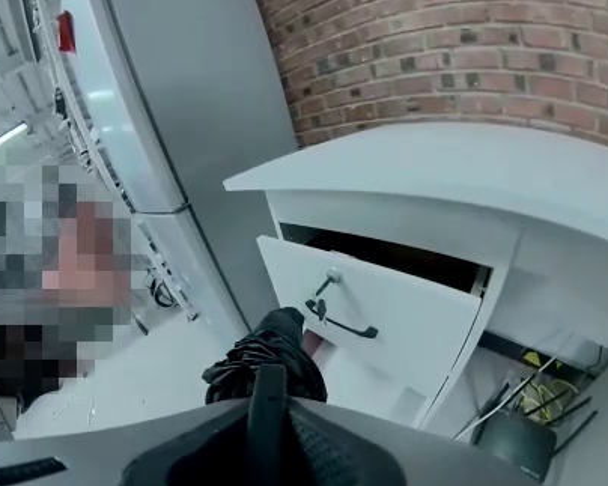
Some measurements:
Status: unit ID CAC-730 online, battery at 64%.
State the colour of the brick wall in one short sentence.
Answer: The brick wall is mostly reddish-brown.
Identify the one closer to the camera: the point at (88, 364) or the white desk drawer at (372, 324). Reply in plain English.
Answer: The white desk drawer at (372, 324) is in front.
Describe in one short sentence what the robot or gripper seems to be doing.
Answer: It seems to be opening or closing a desk drawer.
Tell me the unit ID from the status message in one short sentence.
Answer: The unit ID is CAC-730.
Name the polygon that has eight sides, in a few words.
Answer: An octagon
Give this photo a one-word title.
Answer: Workspace
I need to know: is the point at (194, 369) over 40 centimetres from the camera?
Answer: yes
